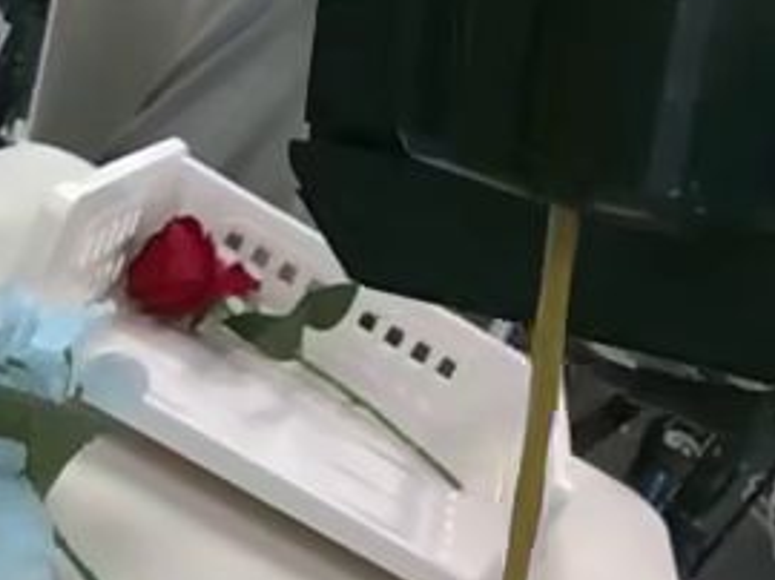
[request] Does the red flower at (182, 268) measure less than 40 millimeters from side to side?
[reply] no
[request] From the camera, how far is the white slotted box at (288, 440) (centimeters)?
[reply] Maybe 81.6 centimeters.
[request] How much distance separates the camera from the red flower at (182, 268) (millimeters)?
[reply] Estimated at 833 millimeters.
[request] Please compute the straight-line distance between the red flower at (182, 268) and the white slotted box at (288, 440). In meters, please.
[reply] Straight line: 0.152 meters.
